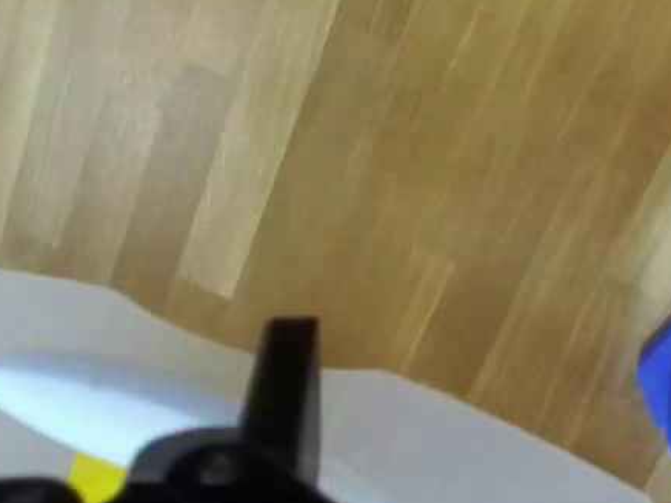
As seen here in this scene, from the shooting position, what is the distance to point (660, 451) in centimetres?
45.4

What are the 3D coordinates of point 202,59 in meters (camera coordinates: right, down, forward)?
(-0.053, -0.078, 0.457)

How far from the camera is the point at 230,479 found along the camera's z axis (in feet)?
0.377

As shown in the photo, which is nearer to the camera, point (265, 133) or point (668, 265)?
point (668, 265)

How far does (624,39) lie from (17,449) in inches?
9.87

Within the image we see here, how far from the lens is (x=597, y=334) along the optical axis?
44.5 cm

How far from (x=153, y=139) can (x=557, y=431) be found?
0.208m

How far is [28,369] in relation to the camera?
0.265 m

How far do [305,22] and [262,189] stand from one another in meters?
0.073

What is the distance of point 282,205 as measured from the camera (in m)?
0.469

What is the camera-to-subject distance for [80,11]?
0.467 meters

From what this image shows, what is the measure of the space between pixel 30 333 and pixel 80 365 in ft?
0.092

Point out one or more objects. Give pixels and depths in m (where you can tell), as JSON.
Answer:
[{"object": "lemon", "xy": [94, 480]}, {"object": "drawer", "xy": [484, 451], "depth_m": 0.288}]

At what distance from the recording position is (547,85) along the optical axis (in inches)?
16.42

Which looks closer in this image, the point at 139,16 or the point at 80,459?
the point at 80,459

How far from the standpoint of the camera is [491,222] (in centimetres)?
44.3

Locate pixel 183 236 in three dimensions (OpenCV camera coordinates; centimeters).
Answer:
(-6.4, -0.7, 48.9)

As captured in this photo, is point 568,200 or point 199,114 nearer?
point 568,200
